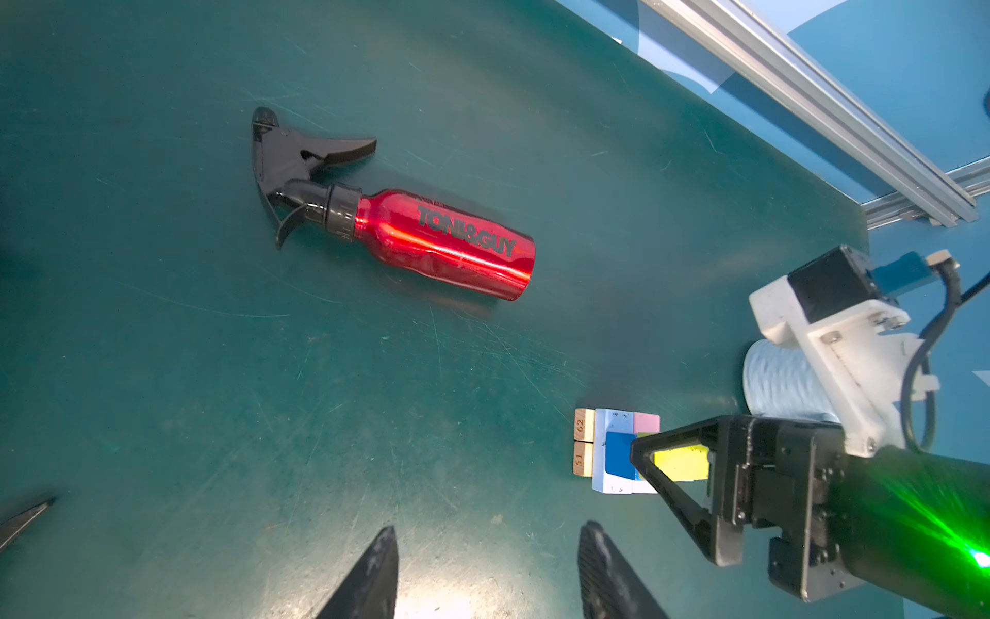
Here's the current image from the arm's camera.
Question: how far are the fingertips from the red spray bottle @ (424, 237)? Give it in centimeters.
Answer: Around 16.7 cm to the red spray bottle.

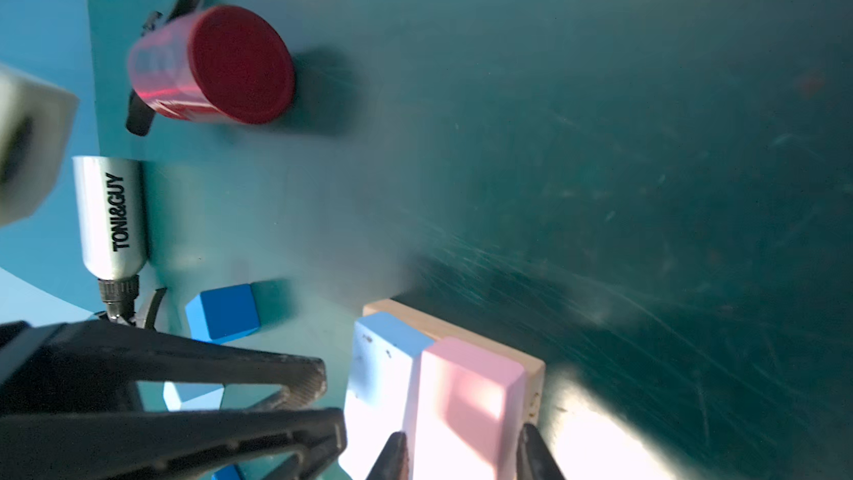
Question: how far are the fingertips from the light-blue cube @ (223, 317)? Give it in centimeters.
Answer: Around 18.8 cm to the light-blue cube @ (223, 317).

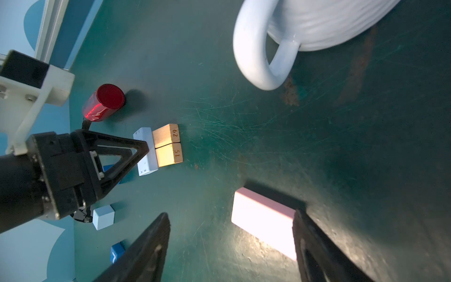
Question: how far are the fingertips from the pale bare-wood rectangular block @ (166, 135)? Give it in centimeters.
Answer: Around 15.1 cm to the pale bare-wood rectangular block @ (166, 135).

